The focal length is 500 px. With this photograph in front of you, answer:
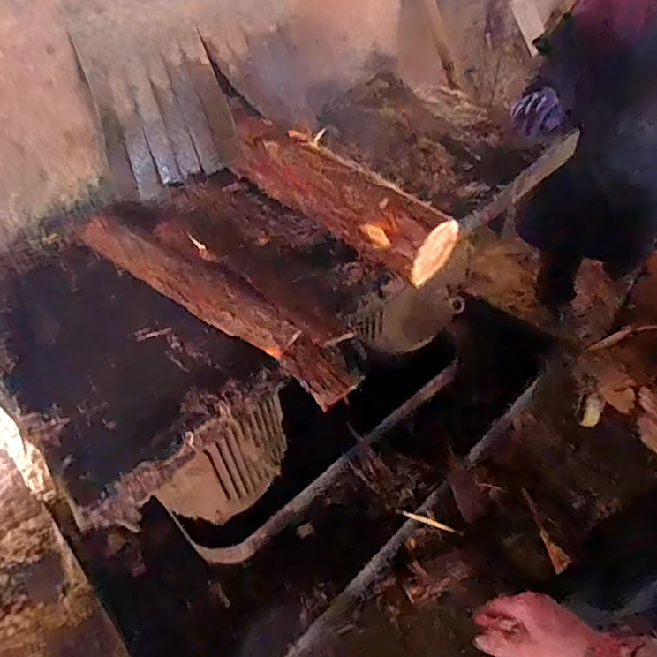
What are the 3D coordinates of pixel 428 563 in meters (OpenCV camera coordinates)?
(0.253, 0.595, 1.263)

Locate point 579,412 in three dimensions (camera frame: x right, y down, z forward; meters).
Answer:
(0.763, 0.256, 1.518)

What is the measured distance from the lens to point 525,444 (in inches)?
60.21

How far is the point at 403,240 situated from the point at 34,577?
4.300ft

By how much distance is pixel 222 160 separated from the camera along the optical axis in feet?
3.08

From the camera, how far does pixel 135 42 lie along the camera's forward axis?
826 mm

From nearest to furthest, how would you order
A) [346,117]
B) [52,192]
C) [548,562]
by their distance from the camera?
1. [52,192]
2. [346,117]
3. [548,562]

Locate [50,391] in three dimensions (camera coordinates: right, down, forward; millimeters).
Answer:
(-378, 86, 681)

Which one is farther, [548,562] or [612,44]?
[548,562]

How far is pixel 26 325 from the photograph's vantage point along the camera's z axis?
29.30 inches

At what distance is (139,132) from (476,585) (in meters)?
1.26

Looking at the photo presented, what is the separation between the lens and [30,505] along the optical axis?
1.39 m

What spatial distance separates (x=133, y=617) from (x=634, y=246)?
1735mm

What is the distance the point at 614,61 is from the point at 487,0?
0.93m

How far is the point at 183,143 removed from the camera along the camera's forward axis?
3.048ft

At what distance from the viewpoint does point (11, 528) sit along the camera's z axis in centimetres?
134.7

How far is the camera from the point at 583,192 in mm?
1579

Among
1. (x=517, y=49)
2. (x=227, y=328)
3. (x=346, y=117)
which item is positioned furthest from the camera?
(x=517, y=49)

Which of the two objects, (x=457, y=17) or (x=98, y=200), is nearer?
(x=98, y=200)

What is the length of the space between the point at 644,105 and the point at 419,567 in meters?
1.28

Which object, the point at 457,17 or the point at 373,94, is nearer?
the point at 373,94

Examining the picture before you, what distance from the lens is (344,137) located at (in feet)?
3.63

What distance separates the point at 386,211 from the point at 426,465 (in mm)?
837
